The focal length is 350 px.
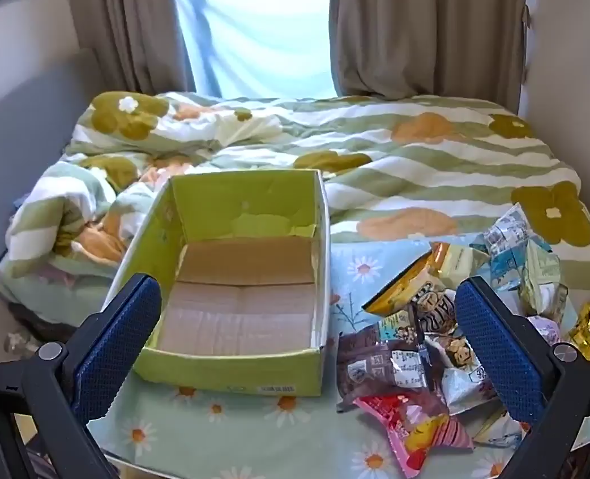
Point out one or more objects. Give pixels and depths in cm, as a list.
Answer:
- empty green cardboard box [229,363]: 32.4 cm
- green flowered duvet [396,165]: 94.7 cm
- daisy-print cloth [209,441]: 35.9 cm

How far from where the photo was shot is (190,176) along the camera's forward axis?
1.757ft

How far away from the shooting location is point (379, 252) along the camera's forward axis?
0.555 metres

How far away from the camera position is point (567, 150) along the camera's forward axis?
1018 mm

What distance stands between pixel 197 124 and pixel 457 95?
1.182m

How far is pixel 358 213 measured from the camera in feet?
2.893

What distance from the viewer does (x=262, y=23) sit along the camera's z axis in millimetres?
1408

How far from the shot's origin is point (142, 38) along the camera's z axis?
1271 mm

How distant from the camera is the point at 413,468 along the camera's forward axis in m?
0.269

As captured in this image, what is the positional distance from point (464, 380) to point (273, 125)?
1054 mm

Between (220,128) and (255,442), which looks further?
(220,128)

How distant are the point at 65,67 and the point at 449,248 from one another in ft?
5.312

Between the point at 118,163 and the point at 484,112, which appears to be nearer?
the point at 118,163

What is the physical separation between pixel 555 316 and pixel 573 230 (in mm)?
535

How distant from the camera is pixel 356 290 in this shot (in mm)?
506

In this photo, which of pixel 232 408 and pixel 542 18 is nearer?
pixel 232 408

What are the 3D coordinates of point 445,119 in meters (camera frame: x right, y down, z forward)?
(0.550, -0.421, 1.124)

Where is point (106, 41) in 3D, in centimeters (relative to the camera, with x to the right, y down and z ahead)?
(-92.7, -89.8, 128.2)
